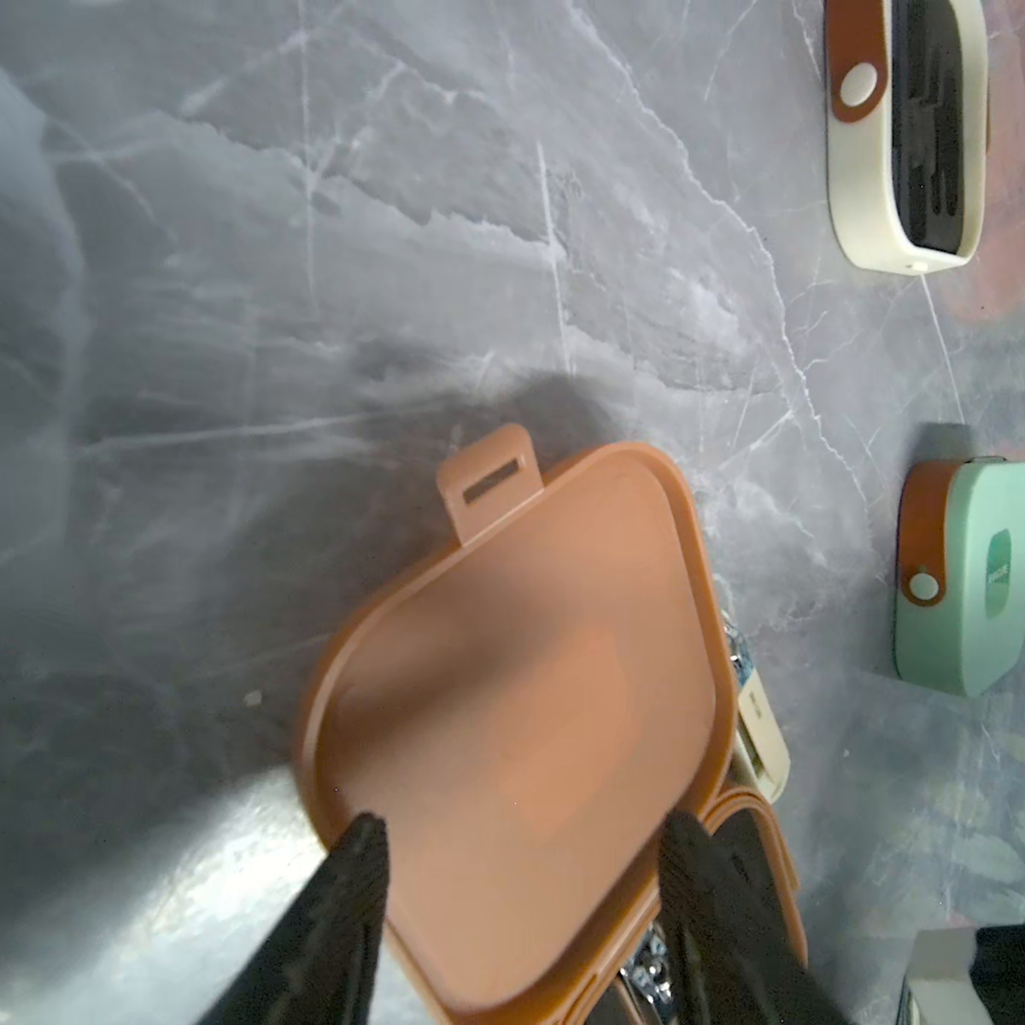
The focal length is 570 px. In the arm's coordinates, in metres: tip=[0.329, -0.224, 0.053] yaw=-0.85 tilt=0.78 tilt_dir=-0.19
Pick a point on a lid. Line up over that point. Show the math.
Lid: at (518, 713)
Spot straight below the gripper: (440, 770)
Offset right in the image ≈ 0.020 m
Offset up in the image ≈ 0.008 m
Image right, in the arm's axes = (cos(yaw), sin(yaw)) = (cos(-0.85), sin(-0.85)) = (0.660, -0.751)
Image up, in the arm's axes = (-sin(yaw), cos(yaw)) = (0.751, 0.660)
Move = offset right × image right + offset up × image up = 0.020 × (0.660, -0.751) + 0.008 × (0.751, 0.660) = (0.019, -0.010) m
New position = tip + move = (0.329, -0.224) + (0.019, -0.010) = (0.348, -0.234) m
Distance to move = √(0.019² + (-0.010)²) = 0.021 m
Already lined up (within 0.02 m)? 0.021 ≥ 0.02, so no
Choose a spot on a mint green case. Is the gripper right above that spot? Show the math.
Mint green case: at (957, 638)
Spot straight below the gripper: (440, 770)
Offset right in the image ≈ 0.258 m
Offset up in the image ≈ -0.007 m (measured parallel to the ground, though from here the point appears above the landing spot)
Image right, in the arm's axes = (cos(yaw), sin(yaw)) = (cos(-0.85), sin(-0.85)) = (0.660, -0.751)
Image up, in the arm's axes = (-sin(yaw), cos(yaw)) = (0.751, 0.660)
Move = offset right × image right + offset up × image up = 0.258 × (0.660, -0.751) + (-0.007) × (0.751, 0.660) = (0.165, -0.198) m
New position = tip + move = (0.329, -0.224) + (0.165, -0.198) = (0.494, -0.422) m
Distance to move = √(0.165² + (-0.198)²) = 0.258 m
Lined up (within 0.02 m)? 0.258 ≥ 0.02, so no
